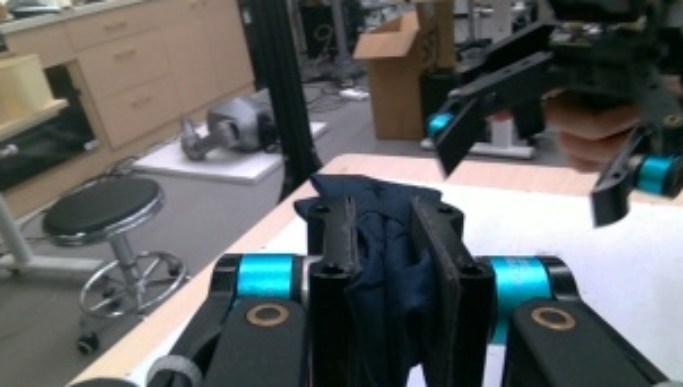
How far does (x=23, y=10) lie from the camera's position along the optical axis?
2393 mm

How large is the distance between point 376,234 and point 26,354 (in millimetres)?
1722

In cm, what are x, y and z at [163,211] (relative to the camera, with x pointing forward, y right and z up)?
(218.5, -79.6, -8.2)

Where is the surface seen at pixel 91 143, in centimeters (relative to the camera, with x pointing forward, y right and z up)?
(266.9, -136.9, 27.1)

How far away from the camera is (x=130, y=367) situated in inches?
16.94

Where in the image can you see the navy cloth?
(385,295)

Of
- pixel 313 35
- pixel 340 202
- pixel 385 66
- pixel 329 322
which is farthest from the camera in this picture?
pixel 313 35

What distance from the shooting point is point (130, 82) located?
2791mm

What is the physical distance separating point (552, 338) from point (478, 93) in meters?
0.222

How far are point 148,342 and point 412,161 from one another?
0.462 metres

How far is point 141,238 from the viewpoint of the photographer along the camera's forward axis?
1.991 meters

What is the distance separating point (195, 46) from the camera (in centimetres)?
316.1

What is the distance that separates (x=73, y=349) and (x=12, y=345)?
234 mm

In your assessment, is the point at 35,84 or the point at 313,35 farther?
the point at 313,35

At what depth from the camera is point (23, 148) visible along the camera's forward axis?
238.5 cm

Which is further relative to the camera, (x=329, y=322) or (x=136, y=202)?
(x=136, y=202)

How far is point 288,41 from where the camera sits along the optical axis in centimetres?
142.0

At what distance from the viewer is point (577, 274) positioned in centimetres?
44.6
